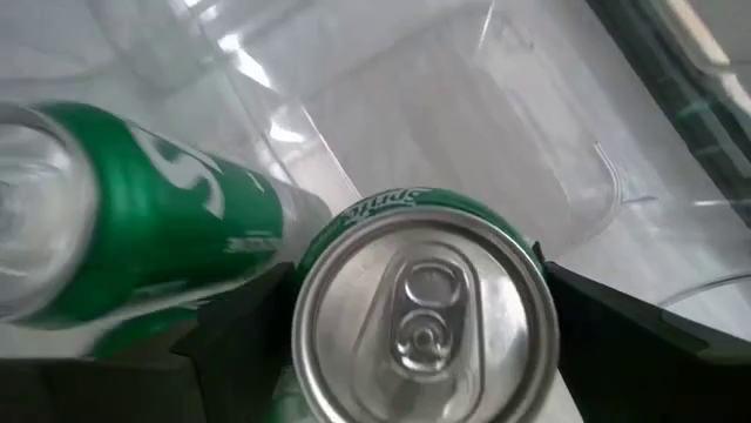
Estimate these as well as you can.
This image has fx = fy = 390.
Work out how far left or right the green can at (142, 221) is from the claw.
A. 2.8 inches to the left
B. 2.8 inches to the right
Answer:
A
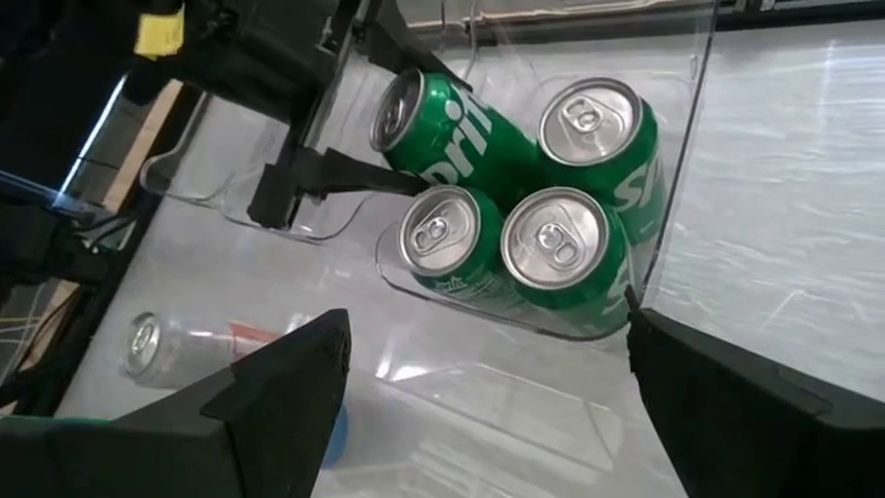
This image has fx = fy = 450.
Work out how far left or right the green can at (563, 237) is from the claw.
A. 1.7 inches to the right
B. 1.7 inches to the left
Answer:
A
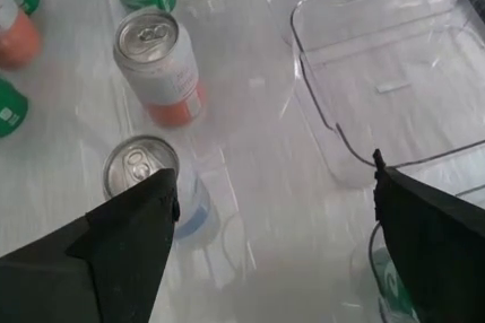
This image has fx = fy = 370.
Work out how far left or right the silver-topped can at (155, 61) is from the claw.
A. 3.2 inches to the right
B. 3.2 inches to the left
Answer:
B
